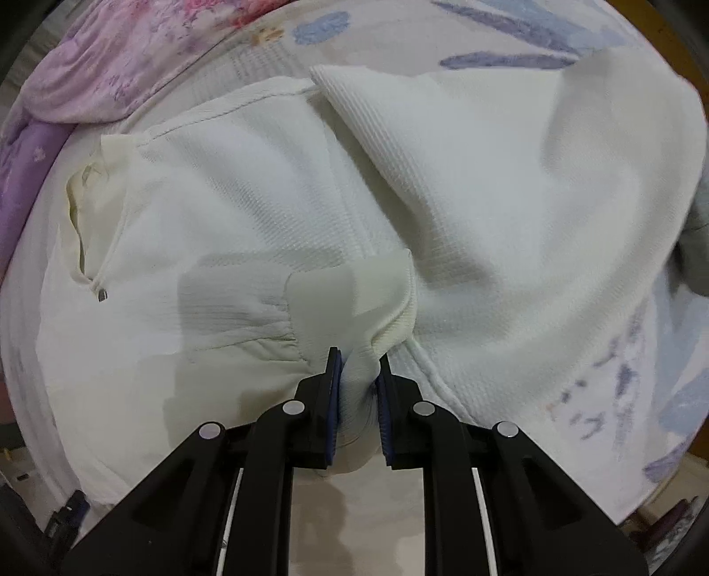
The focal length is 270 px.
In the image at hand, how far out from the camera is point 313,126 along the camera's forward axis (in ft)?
0.54

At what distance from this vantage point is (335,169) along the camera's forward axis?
0.16 m

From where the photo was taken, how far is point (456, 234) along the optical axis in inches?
5.24

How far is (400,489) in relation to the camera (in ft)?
0.39

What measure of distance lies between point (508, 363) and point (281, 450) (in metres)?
0.13

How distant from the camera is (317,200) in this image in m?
0.15

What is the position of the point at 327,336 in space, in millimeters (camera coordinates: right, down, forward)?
(-14, 24, 144)

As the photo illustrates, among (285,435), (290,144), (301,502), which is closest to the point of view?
(285,435)

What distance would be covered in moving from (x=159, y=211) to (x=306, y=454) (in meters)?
0.20

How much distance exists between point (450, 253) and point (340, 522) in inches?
6.62

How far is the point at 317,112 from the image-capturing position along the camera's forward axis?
6.60 inches

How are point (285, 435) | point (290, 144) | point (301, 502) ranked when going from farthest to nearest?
point (290, 144) → point (301, 502) → point (285, 435)

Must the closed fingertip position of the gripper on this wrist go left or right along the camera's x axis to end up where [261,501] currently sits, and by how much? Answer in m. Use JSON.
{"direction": "left", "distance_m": 0.021}

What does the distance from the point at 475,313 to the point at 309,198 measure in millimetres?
115

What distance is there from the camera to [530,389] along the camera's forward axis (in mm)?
132

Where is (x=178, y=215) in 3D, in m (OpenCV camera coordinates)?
(-0.129, -0.055, 0.165)

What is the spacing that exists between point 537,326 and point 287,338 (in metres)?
0.15

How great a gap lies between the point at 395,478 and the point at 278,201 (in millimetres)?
176

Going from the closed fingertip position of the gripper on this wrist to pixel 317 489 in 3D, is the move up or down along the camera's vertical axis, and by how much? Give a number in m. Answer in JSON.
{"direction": "down", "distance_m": 0.075}

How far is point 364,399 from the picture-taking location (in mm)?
123

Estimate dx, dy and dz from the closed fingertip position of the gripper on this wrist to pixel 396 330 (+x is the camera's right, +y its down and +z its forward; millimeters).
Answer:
(20, -16, 7)

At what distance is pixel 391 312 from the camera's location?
13.4cm

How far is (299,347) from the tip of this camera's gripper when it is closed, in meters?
0.04

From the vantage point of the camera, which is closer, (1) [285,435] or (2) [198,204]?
(1) [285,435]

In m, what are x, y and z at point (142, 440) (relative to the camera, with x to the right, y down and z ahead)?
(-0.145, 0.103, 0.124)

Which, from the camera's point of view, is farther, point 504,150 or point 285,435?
point 504,150
